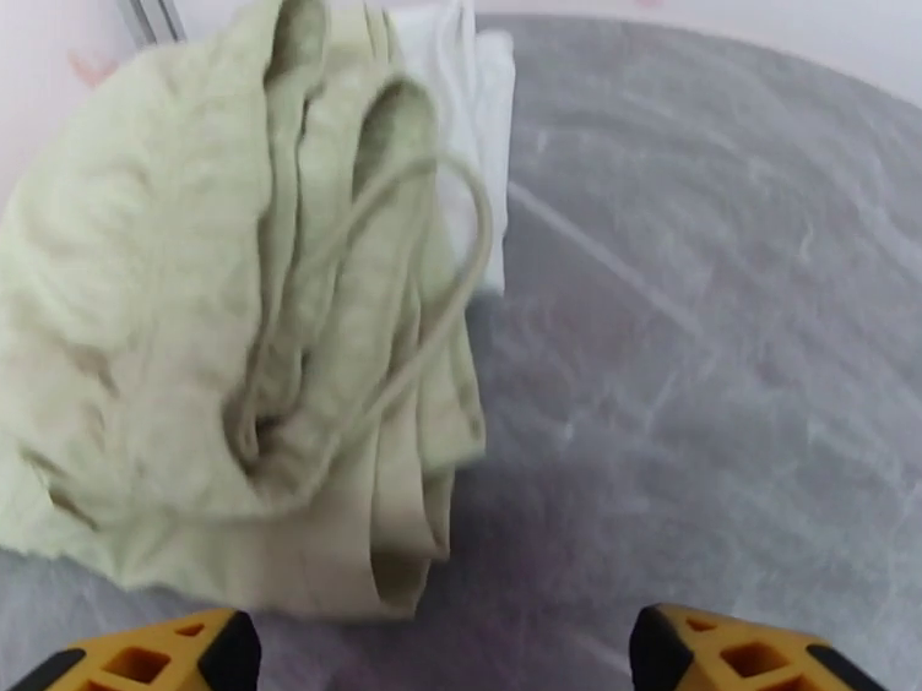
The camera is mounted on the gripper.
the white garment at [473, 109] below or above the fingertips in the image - above
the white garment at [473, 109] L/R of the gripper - right
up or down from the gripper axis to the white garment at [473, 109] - up
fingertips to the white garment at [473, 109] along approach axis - 22.0 cm
